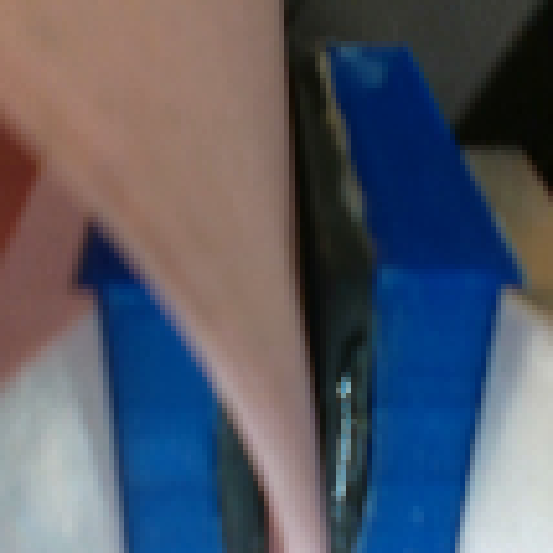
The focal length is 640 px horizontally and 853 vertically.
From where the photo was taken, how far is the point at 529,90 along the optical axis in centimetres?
33.7

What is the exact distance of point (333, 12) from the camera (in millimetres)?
320

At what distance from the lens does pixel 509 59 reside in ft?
1.09

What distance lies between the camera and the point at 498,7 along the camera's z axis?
32.1 centimetres

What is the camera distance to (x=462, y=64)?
1.089 feet

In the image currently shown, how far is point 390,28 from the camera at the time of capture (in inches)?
12.75

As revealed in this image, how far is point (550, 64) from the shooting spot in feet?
1.09

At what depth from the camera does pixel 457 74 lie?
1.095ft

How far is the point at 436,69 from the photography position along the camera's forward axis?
333mm
